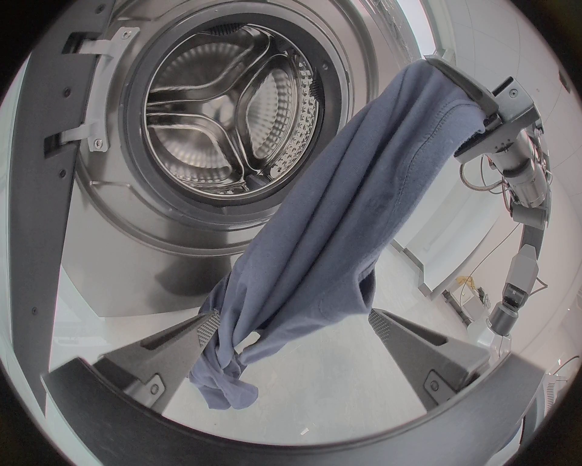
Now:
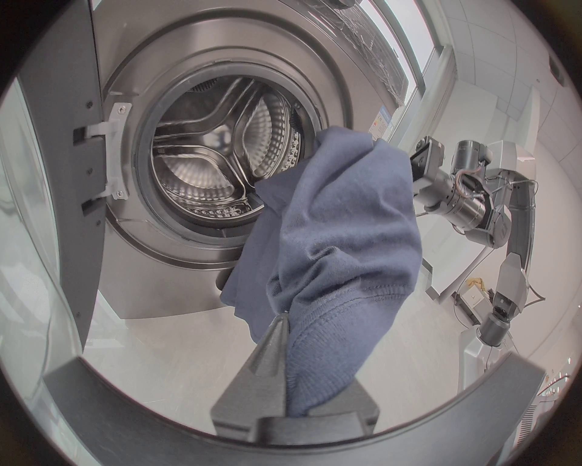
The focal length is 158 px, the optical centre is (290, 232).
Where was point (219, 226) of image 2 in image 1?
[219, 203]
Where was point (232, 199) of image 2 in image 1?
[229, 182]
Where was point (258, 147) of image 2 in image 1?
[259, 128]
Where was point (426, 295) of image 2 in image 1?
[418, 291]
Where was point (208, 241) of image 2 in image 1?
[206, 218]
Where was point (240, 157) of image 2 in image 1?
[242, 135]
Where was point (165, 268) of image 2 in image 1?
[149, 253]
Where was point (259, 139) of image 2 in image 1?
[260, 119]
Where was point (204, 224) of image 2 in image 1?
[201, 200]
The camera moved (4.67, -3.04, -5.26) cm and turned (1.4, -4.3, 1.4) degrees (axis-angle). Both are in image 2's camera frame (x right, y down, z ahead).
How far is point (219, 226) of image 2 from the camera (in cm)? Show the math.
Same point in image 1: (219, 203)
Lens distortion: small
With the camera's turn undone = (219, 203) rotated by (-1.4, 4.3, -1.4) degrees = (232, 209)
Disparity in y = 209 - 226 = -17 px
Pixels from centre = 209 - 232 = -23 px
Depth = (focal length * move down - pixels from centre * move ahead) / disparity = (158 * (-3.04) - (-23) * (-5.26)) / (-17) = (-480.32 - 120.98) / (-17) = -601.3 / (-17) = 35.4 cm
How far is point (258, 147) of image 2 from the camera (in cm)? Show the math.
Same point in image 1: (259, 128)
Lens distortion: too large to triangulate
Depth ≈ 50.6 cm
